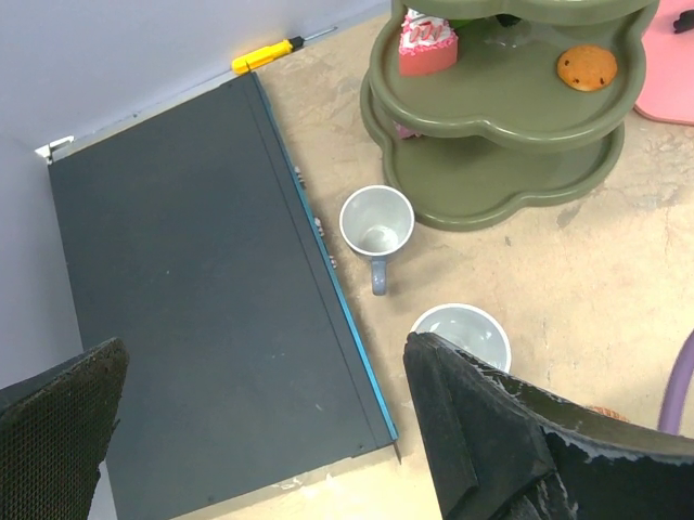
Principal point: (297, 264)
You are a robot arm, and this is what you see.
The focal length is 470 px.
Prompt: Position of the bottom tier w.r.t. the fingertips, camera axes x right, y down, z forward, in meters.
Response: (0.193, -0.116, 0.359)

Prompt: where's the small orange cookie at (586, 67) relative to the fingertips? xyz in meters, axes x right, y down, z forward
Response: (0.239, -0.183, 0.221)

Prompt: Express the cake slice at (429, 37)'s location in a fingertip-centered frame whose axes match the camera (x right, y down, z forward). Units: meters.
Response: (0.115, -0.210, 0.228)

